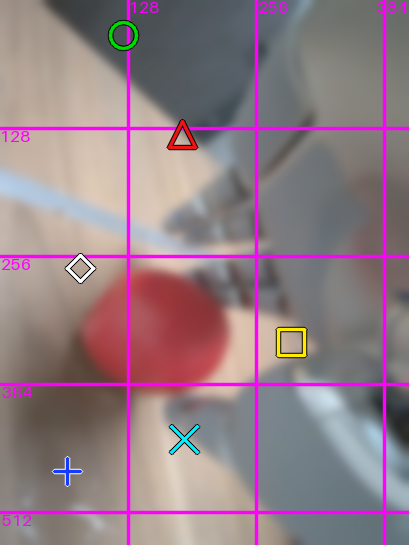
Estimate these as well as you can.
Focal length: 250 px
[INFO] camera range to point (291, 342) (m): 0.437
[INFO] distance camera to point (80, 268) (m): 0.176
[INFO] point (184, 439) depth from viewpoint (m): 0.181
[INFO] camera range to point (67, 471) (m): 0.120
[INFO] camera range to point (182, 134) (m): 0.404
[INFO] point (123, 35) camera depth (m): 1.279
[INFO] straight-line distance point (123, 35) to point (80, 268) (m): 1.538
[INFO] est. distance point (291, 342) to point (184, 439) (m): 0.301
